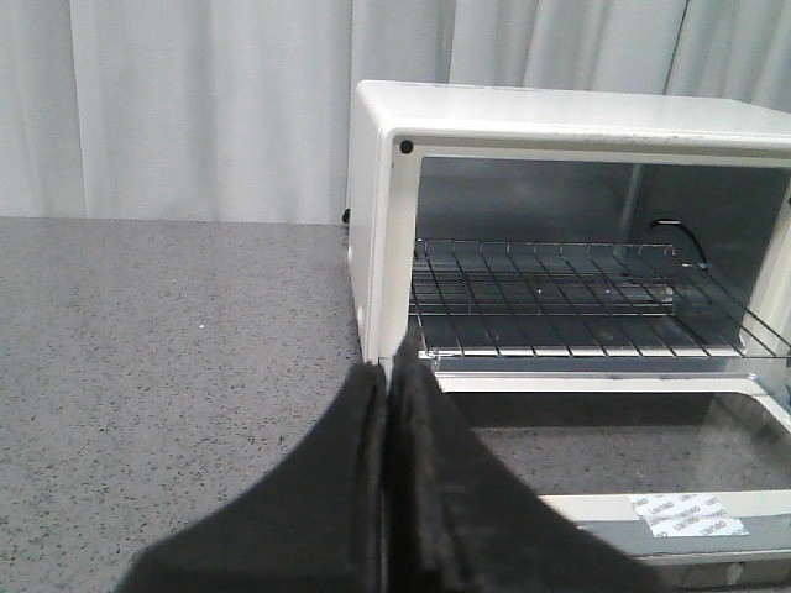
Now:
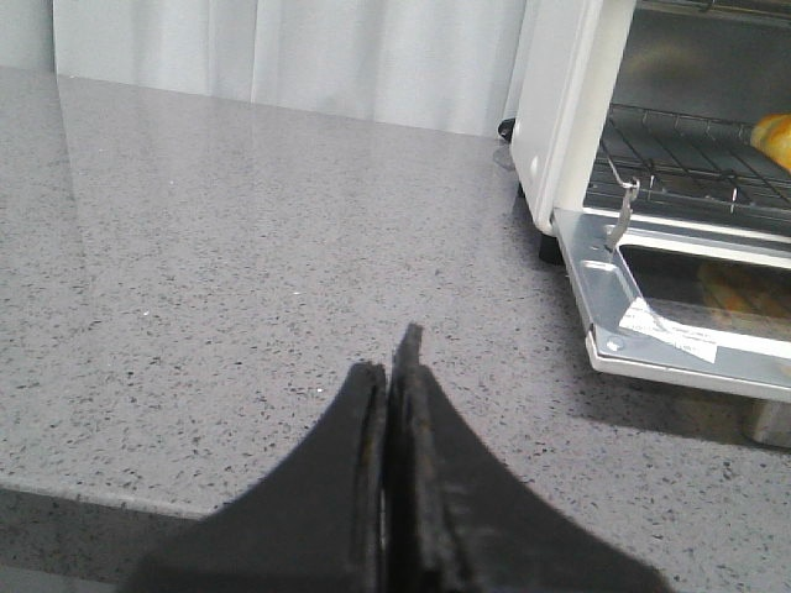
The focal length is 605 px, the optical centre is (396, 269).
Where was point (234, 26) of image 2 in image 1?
[56, 145]
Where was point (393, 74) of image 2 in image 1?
[232, 175]
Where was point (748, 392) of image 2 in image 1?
hidden
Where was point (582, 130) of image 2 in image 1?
[390, 293]
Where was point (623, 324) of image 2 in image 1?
hidden
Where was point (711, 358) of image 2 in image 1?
hidden
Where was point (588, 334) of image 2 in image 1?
hidden
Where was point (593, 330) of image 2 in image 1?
hidden
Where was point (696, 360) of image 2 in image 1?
hidden
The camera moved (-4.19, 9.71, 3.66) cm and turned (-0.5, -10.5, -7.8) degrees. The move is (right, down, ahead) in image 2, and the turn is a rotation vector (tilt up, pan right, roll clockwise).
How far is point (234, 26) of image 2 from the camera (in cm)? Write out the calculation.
Match in image 1: (56, 145)
Lens distortion: small
Corrected for the turn = (56, 145) rotated by (0.5, 10.5, 7.8) degrees = (207, 115)
Disparity in y = 115 - 26 = 89 px
Pixels from centre = 115 - 269 = -154 px
Depth = (focal length · move down - pixels from centre · move ahead) / disparity = (605 · 9.71 - (-154) · 3.66) / 89 = (5874.55 - (-563.64)) / 89 = 6438.19 / 89 = 72.3 cm
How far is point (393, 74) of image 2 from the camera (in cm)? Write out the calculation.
Match in image 1: (232, 175)
Lens distortion: small
Corrected for the turn = (232, 175) rotated by (0.5, 10.5, 7.8) degrees = (360, 159)
Disparity in y = 159 - 74 = 85 px
Pixels from centre = 159 - 269 = -110 px
Depth = (focal length · move down - pixels from centre · move ahead) / disparity = (605 · 9.71 - (-110) · 3.66) / 85 = (5874.55 - (-402.6)) / 85 = 6277.15 / 85 = 73.8 cm
